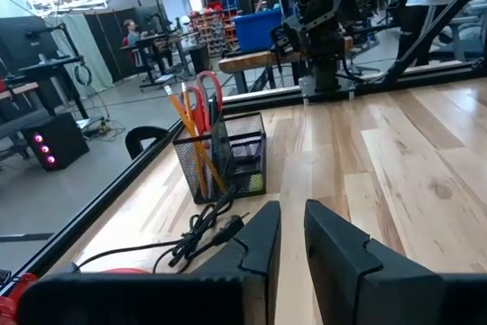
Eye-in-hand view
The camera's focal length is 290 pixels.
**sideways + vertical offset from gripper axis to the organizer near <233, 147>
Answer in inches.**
Move the gripper 2.9 in to the left and 3.3 in down.

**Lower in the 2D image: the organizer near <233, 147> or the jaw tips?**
The jaw tips are lower in the 2D image.

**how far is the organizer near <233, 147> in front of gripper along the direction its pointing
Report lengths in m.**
0.373 m in the pointing direction.

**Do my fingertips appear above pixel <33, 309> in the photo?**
Yes.

